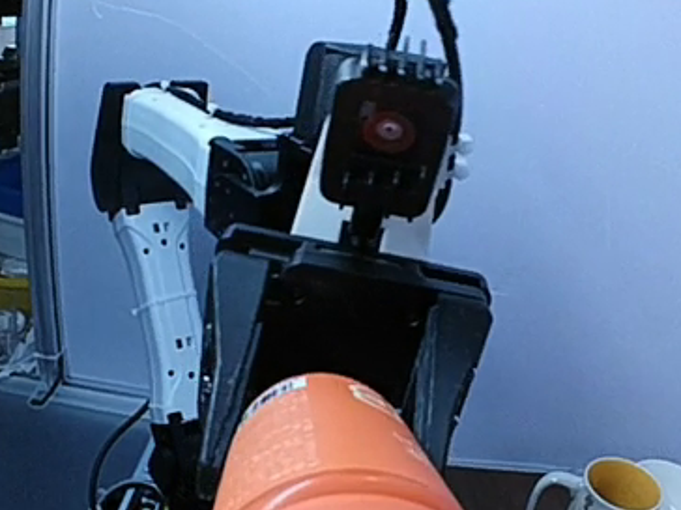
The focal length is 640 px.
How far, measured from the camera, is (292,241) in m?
0.23

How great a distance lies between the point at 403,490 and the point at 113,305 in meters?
0.73

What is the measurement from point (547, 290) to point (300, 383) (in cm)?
62.3

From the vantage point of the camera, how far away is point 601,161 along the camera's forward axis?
666 mm

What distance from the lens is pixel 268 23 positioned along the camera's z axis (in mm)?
631

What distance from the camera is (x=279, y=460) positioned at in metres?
0.10

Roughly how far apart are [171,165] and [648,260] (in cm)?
55.8

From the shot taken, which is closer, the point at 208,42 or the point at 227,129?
the point at 227,129

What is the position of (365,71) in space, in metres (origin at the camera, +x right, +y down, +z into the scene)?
(0.007, -0.050, 0.169)

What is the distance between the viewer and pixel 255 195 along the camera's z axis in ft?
1.06

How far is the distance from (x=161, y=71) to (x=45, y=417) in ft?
1.44

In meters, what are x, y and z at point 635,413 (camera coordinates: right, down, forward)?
(0.399, 0.210, 0.775)

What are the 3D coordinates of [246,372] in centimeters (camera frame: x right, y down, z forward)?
(-2.7, 3.3, 17.5)

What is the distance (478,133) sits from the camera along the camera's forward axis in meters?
0.66

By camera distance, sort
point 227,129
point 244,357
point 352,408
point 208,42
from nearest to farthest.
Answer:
1. point 352,408
2. point 244,357
3. point 227,129
4. point 208,42

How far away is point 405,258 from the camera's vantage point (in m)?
0.23

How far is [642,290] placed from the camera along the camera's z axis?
2.353 ft

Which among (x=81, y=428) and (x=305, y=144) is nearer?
(x=305, y=144)

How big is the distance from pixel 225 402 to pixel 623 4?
630 mm

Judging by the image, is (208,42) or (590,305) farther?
(590,305)

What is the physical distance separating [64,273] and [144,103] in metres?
0.36

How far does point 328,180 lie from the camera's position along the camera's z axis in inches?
7.58

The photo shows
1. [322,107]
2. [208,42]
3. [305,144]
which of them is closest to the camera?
[322,107]
